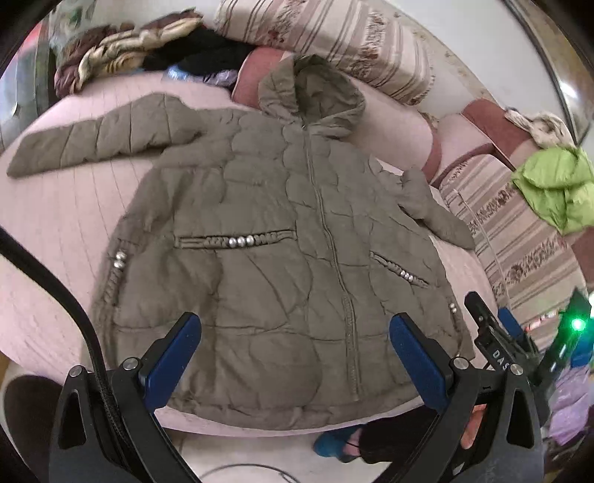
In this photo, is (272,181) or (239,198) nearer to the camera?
(239,198)

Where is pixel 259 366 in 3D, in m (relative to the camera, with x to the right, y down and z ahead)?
(-0.030, 0.098, 0.171)

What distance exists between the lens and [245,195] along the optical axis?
28.3 cm

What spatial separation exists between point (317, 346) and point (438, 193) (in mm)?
891

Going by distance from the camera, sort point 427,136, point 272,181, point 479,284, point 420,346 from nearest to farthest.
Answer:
1. point 420,346
2. point 272,181
3. point 479,284
4. point 427,136

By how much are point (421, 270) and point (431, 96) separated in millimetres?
943

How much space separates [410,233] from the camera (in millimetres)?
390

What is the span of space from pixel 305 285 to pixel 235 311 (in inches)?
2.95

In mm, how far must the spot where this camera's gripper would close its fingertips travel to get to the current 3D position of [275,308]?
80

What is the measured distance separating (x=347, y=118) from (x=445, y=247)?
44.3 cm

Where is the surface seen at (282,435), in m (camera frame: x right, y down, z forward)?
(-0.014, 0.194, 0.180)

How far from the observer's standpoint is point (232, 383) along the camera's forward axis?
0.16 metres

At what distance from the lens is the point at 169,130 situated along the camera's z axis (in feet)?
0.94

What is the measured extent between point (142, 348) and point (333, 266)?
221 millimetres

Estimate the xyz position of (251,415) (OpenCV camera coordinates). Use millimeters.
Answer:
(-38, 144, 158)

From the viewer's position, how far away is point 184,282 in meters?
0.18

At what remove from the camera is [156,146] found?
28.1cm

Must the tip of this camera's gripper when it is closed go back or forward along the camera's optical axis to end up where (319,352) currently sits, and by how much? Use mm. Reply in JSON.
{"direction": "forward", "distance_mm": 65}

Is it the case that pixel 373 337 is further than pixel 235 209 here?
No

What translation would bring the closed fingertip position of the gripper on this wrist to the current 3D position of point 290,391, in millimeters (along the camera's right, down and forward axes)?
(-4, 86, 38)

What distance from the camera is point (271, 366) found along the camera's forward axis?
0.573ft

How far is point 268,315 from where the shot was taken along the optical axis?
200mm

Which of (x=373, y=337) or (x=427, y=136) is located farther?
(x=427, y=136)

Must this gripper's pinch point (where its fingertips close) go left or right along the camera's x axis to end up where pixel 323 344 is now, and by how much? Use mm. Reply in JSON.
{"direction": "right", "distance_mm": 26}

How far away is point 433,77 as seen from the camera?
54.4 cm

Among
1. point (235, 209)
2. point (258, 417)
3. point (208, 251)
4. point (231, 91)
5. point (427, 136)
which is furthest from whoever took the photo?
point (427, 136)

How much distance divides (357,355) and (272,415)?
0.10 metres
